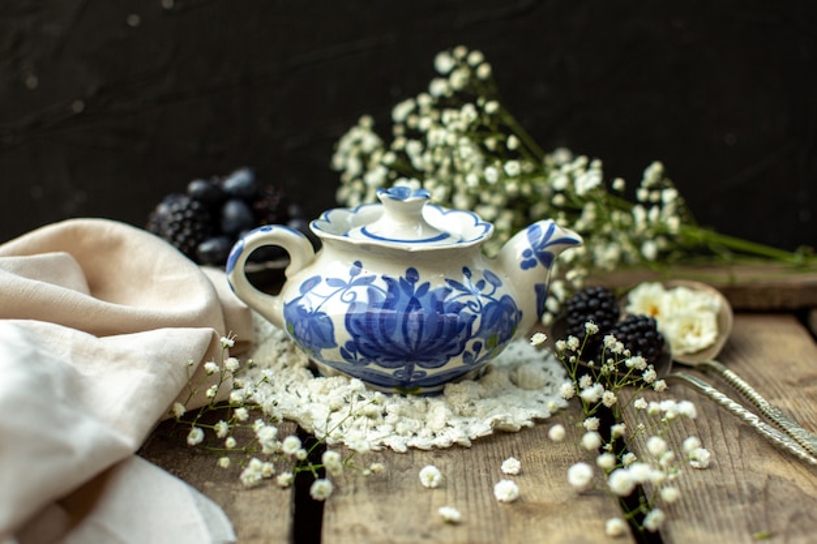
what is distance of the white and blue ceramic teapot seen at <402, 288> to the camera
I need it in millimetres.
547 millimetres

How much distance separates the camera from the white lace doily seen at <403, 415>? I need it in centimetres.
55 centimetres

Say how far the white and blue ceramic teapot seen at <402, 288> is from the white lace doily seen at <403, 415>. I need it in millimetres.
55 millimetres

